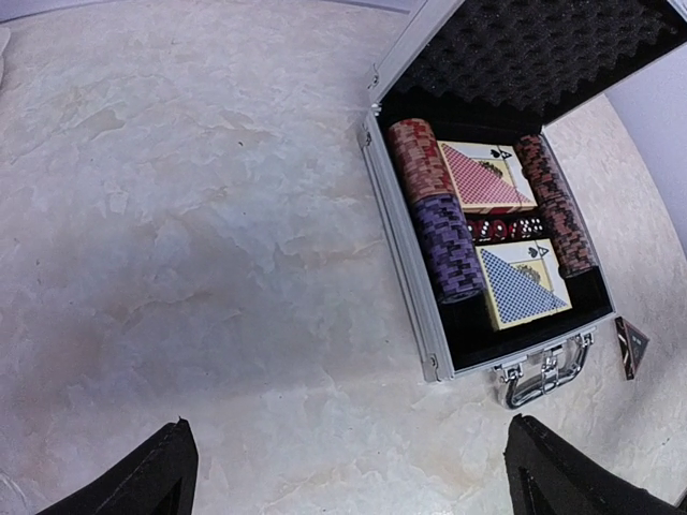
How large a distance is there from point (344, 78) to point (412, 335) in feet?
0.790

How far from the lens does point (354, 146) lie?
304 mm

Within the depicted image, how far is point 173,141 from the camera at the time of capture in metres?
0.256

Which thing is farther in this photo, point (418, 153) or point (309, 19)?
point (309, 19)

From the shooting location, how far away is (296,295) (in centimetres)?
24.2

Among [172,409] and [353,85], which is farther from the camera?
[353,85]

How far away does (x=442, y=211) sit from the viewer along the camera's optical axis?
0.817 feet

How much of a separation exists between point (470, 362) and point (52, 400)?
0.261 metres

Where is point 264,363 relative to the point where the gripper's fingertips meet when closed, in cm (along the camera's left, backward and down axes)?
(5.0, -12.6, 1.3)

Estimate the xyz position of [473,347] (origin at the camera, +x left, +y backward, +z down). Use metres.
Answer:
(-0.085, -0.235, 0.058)

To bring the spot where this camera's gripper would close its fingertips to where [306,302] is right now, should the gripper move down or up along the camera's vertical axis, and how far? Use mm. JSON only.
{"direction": "up", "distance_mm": 23}

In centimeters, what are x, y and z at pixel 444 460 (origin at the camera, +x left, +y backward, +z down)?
(-6.8, -22.8, 13.8)

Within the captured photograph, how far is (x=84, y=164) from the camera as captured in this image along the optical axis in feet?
0.744

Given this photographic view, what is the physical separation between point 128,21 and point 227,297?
0.308m

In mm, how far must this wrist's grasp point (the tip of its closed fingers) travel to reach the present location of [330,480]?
138

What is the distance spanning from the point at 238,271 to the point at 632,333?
0.392 m

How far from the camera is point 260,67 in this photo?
0.309 meters

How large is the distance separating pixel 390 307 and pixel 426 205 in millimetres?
74

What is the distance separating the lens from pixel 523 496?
79mm

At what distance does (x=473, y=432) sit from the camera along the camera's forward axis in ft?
0.791

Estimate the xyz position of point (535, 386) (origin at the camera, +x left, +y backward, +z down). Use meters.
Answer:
(-0.148, -0.260, 0.101)

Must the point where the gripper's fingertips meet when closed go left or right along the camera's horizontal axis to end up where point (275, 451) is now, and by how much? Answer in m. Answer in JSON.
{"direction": "left", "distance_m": 0.042}

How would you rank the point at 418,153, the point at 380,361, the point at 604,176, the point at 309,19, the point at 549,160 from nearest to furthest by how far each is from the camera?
the point at 380,361 < the point at 418,153 < the point at 549,160 < the point at 309,19 < the point at 604,176

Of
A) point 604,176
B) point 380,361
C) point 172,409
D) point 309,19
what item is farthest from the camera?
point 604,176

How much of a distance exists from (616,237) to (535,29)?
301 millimetres

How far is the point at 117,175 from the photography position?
23.3 cm
